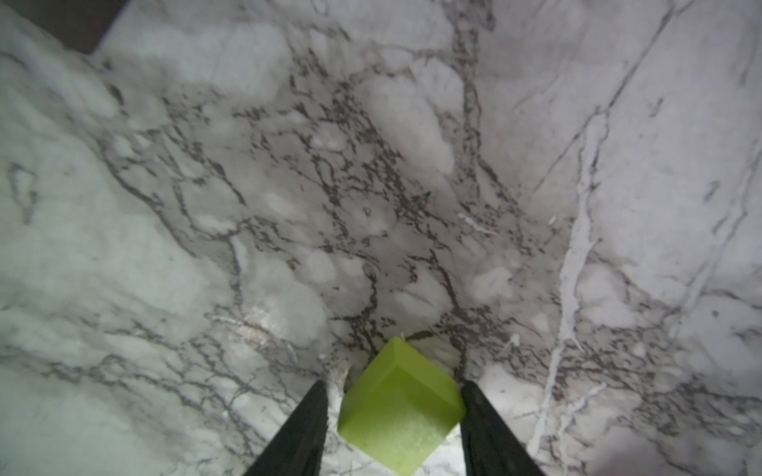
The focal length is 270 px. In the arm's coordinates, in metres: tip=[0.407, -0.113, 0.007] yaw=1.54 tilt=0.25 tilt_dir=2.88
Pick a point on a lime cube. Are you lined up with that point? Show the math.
Lime cube: pixel (398, 408)
Where the gripper would land: (390, 398)
Gap right in the picture ≈ 0.002 m
Gap up in the picture ≈ 0.005 m (measured parallel to the ground, though from here the point appears below the landing spot)
Picture right, in the arm's axes = (cos(yaw), sin(yaw)) = (cos(1.54), sin(1.54)) = (0.031, 1.000)
Picture up, in the arm's axes = (-sin(yaw), cos(yaw)) = (-1.000, 0.031)
Move = gap right × picture right + gap up × picture up = 0.002 × (0.031, 1.000) + 0.005 × (-1.000, 0.031) = (-0.005, 0.002) m
Target = tip + move = (0.407, -0.113) + (-0.005, 0.002) = (0.402, -0.111) m
Length of the move = √((-0.005)² + 0.002²) = 0.005 m
Lined up (within 0.02 m)? 0.005 < 0.02, so yes
